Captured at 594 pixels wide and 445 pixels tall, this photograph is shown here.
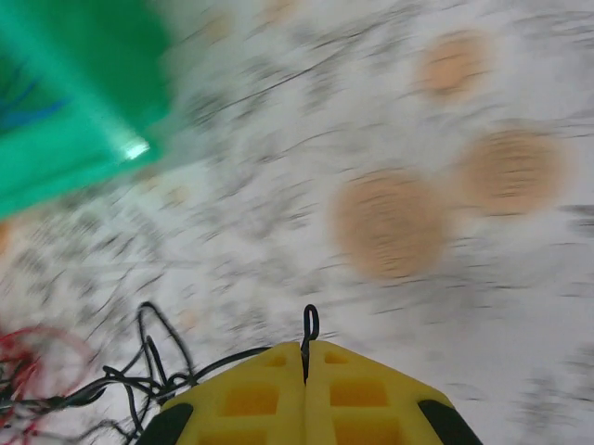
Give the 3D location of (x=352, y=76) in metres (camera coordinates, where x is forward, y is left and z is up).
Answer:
(0.128, -0.019, 0.052)

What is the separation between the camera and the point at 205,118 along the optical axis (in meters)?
0.15

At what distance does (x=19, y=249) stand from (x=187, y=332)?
117 mm

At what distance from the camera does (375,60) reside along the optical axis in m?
0.12

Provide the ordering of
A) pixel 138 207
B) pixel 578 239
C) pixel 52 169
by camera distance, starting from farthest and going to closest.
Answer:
1. pixel 138 207
2. pixel 52 169
3. pixel 578 239

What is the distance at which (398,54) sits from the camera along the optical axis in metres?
0.12

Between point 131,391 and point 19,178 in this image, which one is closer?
point 19,178

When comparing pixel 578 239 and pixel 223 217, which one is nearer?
pixel 578 239

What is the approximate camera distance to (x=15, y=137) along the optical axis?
0.12 metres

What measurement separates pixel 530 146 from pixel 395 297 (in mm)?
64

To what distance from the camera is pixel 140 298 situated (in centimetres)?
16.8

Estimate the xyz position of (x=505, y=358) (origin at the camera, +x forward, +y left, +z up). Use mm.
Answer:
(115, -66, -44)

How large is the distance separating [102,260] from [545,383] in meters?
0.19

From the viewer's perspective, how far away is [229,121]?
14.6 centimetres

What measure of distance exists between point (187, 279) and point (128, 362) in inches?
2.22

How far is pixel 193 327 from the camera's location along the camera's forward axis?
0.16 meters

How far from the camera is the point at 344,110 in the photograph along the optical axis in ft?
0.42

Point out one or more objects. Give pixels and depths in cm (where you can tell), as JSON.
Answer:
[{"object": "green bin", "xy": [65, 102], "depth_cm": 11.0}, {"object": "black cable", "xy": [309, 324]}, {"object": "red cable", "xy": [37, 366]}]
